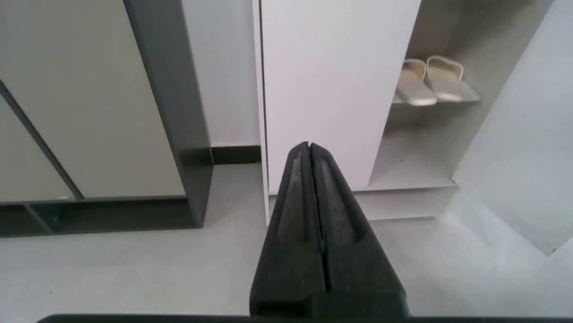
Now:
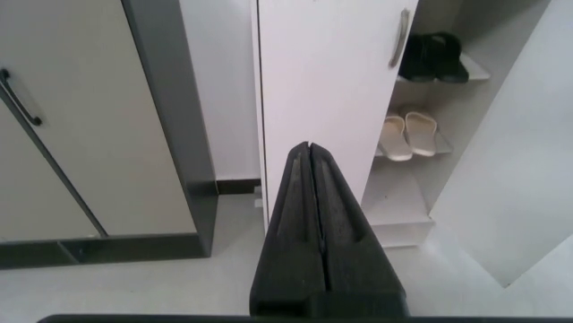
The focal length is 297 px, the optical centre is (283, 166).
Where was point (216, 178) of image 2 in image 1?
[211, 144]
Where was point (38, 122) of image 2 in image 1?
out of view
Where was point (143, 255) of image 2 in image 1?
[127, 224]
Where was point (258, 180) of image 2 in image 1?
[257, 147]
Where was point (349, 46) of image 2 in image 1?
out of view
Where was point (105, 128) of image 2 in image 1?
[67, 45]
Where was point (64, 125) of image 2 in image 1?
[14, 38]
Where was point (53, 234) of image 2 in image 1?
[19, 195]
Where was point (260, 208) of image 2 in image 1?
[259, 177]
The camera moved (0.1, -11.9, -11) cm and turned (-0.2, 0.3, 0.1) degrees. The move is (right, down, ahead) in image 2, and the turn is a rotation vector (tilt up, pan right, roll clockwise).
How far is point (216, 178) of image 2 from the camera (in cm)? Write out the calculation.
In image 1: (211, 144)
Lens distortion: small
Without the rotation = (211, 144) rotated by (0.2, -0.3, -0.1) degrees = (209, 143)
Disparity in y = 143 - 178 = -35 px
Pixels from centre = 143 - 166 = -23 px
Depth = (focal length × move down - pixels from centre × move ahead) / disparity = (297 × (-11.9) - (-23) × (-11)) / (-35) = (-3534.3 - 253) / (-35) = -3787.3 / (-35) = 108.2 cm
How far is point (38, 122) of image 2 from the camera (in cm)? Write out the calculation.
In image 1: out of view, so can't triangulate
Estimated depth ≈ 55.3 cm
